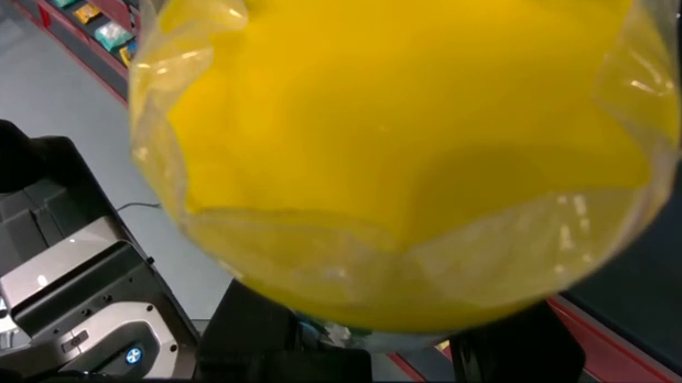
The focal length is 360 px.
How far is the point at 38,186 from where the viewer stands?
0.507 meters

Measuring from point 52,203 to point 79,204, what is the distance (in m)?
0.037

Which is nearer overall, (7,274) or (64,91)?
(7,274)

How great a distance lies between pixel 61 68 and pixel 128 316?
2.268 m

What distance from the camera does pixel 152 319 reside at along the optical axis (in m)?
0.424

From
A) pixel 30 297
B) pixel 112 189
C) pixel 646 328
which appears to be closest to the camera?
pixel 646 328

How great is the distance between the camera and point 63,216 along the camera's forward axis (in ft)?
1.599

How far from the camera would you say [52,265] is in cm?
44.8

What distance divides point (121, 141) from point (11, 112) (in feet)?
2.339

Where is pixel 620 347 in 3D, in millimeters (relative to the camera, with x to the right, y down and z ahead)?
(195, 108, 252)

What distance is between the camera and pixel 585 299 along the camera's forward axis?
0.263m

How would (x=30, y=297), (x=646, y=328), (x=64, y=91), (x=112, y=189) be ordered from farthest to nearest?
(x=64, y=91) → (x=112, y=189) → (x=30, y=297) → (x=646, y=328)

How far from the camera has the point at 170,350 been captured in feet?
1.336

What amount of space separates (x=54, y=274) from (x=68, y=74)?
210.9cm

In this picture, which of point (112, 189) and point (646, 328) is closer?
point (646, 328)

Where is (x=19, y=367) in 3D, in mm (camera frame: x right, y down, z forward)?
(-334, 183, 374)

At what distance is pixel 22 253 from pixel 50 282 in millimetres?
65

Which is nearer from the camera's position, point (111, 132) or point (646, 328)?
point (646, 328)

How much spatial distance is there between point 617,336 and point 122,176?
73.01 inches

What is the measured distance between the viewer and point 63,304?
44.0cm

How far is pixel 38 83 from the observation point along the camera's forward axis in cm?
201.7

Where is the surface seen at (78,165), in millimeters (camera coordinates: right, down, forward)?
(-391, -38, 536)

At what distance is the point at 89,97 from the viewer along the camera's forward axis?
6.340ft
